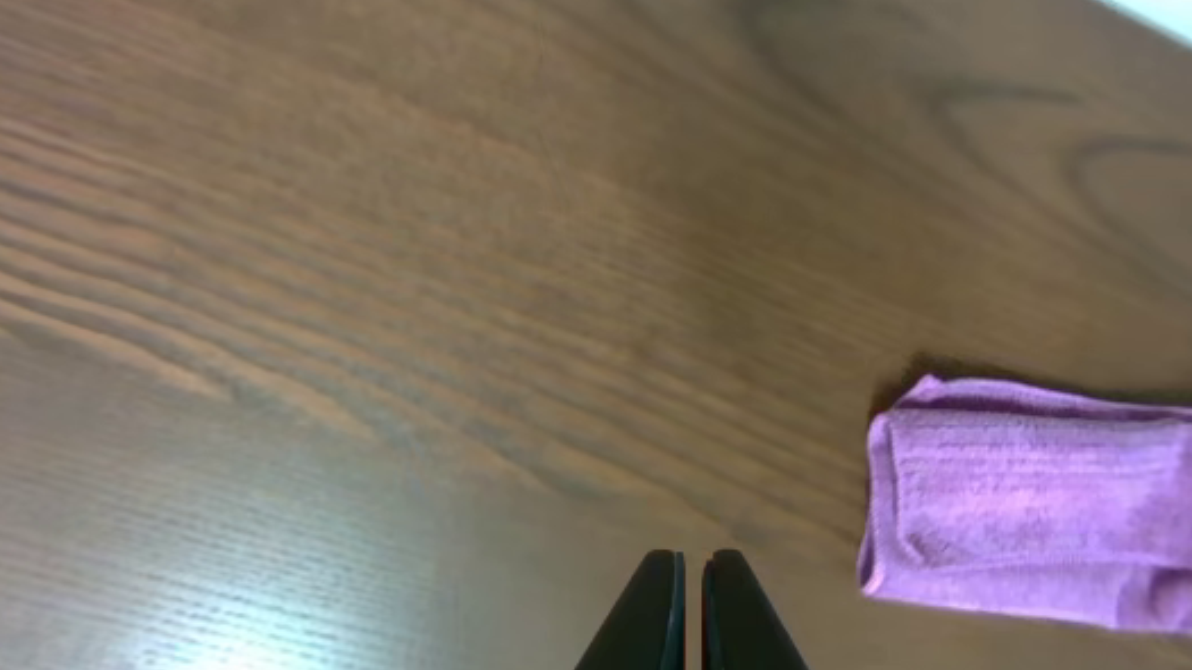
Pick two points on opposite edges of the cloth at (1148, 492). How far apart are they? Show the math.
Actual span ≈ 12.1 cm
Endpoints: (1128, 629), (1162, 407)
Span in the image = √((1162 - 1128)² + (629 - 407)²) = 225 px
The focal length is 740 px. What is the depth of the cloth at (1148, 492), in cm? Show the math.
Distance from the camera = focal length × actual span / span in the image = 740 × 12.1 / 225 = 39.8 cm
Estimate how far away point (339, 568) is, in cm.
29.8
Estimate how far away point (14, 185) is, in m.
0.282
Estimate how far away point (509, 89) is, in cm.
33.6
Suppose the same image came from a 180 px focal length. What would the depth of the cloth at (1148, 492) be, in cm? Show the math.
Distance from the camera = focal length × actual span / span in the image = 180 × 12.1 / 225 = 9.7 cm
